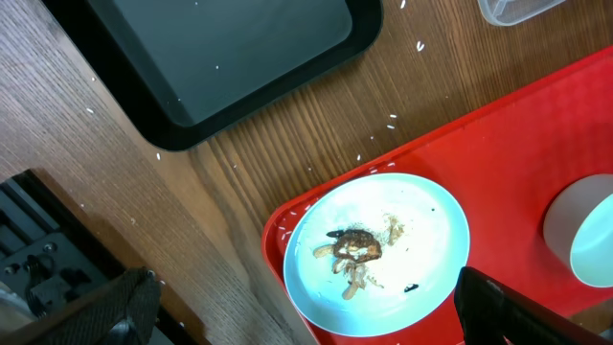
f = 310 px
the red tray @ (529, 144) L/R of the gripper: right
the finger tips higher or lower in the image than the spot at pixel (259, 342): higher
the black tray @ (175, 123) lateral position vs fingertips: left: 10.6 centimetres
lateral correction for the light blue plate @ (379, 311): right
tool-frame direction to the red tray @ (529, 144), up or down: down
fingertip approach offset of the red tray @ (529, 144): 21.3 centimetres
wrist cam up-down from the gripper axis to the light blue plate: down: 21.2 centimetres
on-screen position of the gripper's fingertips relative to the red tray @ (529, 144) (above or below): below
